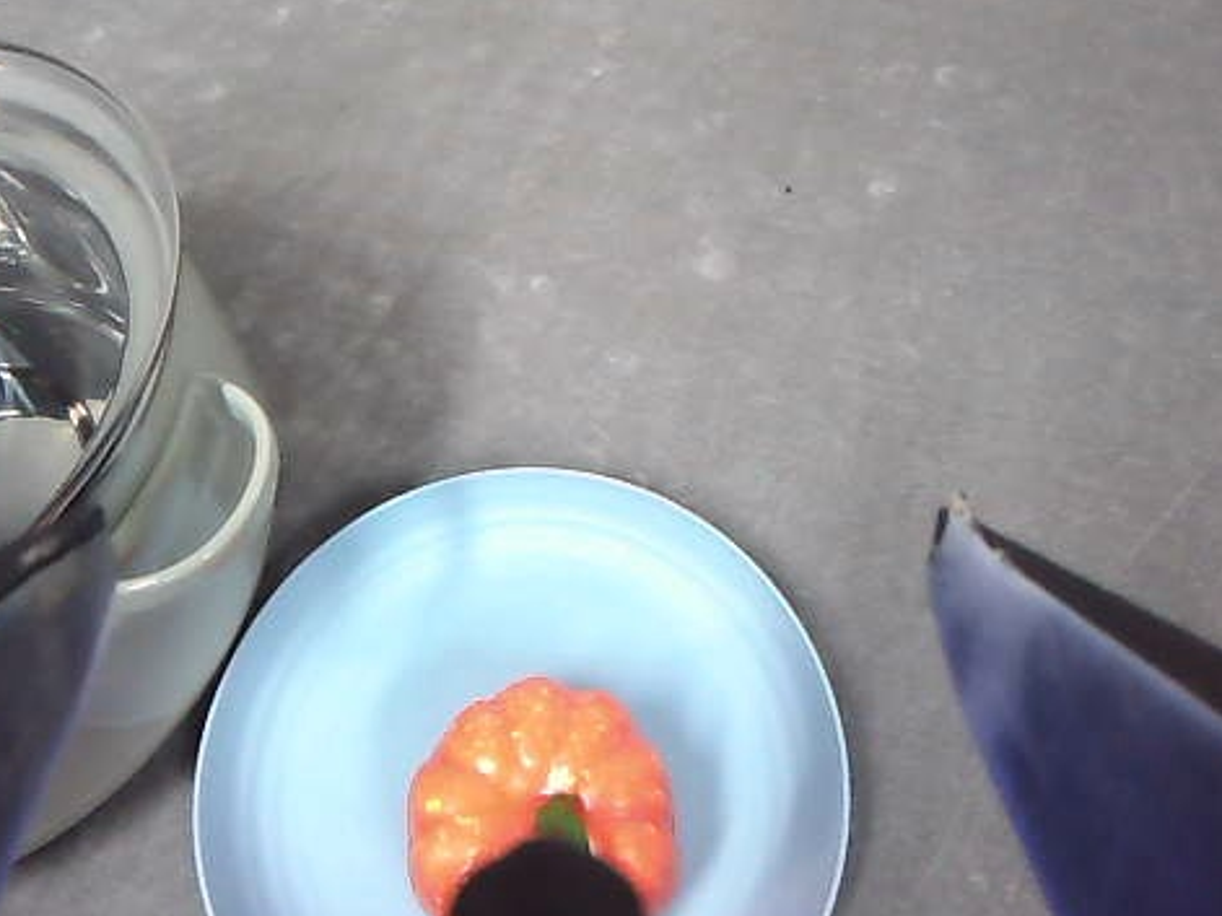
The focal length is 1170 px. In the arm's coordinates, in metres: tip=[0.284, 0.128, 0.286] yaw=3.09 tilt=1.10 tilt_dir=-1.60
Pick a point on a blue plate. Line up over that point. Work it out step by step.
Blue plate: at (481, 582)
Spot straight below the gripper: (546, 833)
Gap right in the picture: about -0.026 m
Gap up in the picture: about 0.137 m
Picture right, in the arm's axes = (cos(yaw), sin(yaw)) = (cos(3.09), sin(3.09)) = (-0.999, 0.052)
Picture up, in the arm's axes = (-sin(yaw), cos(yaw)) = (-0.052, -0.999)
Move = gap right * picture right + gap up * picture up = -0.026 * (-0.999, 0.052) + 0.137 * (-0.052, -0.999) = (0.019, -0.138) m
New position = tip + move = (0.284, 0.128) + (0.019, -0.138) = (0.303, -0.010) m
Length of the move = sqrt(0.019^2 + (-0.138)^2) = 0.139 m
Lined up before moving (within 0.02 m)? 0.139 >= 0.02, so no
